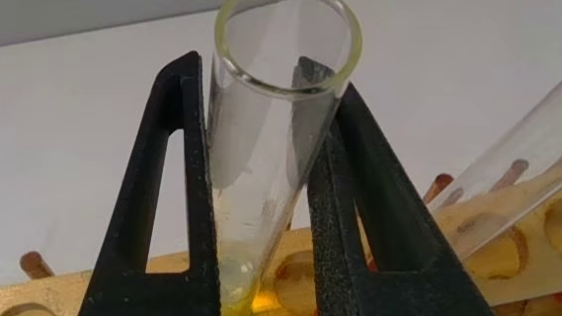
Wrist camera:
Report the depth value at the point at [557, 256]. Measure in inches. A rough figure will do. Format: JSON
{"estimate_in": 9}
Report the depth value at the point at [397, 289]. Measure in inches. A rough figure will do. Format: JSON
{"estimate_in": 3}
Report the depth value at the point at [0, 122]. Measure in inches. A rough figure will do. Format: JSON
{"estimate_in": 13}
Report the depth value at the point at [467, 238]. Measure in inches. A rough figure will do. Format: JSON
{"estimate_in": 8}
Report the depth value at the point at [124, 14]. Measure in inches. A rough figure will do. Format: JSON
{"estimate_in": 15}
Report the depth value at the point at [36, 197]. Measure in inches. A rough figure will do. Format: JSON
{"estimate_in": 13}
